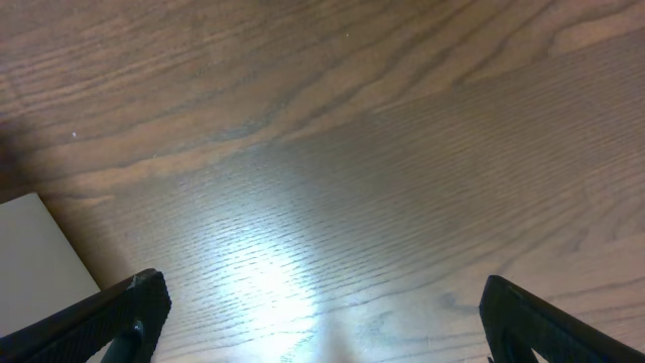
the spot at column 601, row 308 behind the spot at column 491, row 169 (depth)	4.6 centimetres.
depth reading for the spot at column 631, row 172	28.4 centimetres.
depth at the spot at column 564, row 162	27.8 centimetres.
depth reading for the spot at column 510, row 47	25.0 centimetres.
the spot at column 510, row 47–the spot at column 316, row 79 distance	15.1 centimetres.
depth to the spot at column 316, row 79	24.7 centimetres.
